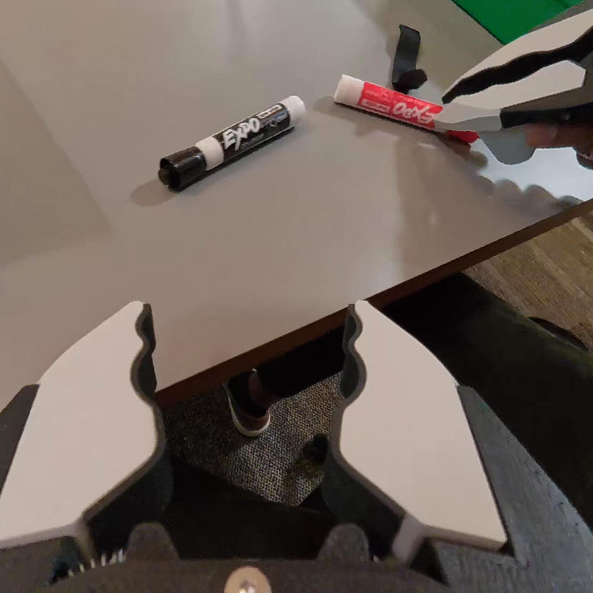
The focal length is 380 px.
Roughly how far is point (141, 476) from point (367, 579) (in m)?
0.040

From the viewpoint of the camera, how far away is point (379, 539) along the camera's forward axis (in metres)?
0.066

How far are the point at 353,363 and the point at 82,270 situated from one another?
152 mm

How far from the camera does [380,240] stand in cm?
25.4

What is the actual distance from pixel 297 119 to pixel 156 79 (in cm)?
10.8

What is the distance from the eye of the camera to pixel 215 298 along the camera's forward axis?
0.198 m

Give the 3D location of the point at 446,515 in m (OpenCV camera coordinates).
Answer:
(0.024, 0.036, 0.063)

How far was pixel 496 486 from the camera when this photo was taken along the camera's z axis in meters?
0.069

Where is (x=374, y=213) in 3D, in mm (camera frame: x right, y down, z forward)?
(48, -52, 267)

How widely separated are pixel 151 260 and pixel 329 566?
17.9cm

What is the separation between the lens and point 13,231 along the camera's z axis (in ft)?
0.609

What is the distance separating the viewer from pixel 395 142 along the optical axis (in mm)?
319

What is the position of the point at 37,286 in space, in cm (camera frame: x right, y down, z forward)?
(-12.6, -0.4, 17.4)

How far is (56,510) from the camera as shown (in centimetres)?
5.6

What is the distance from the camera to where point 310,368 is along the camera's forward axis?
462 mm

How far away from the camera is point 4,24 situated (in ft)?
0.896
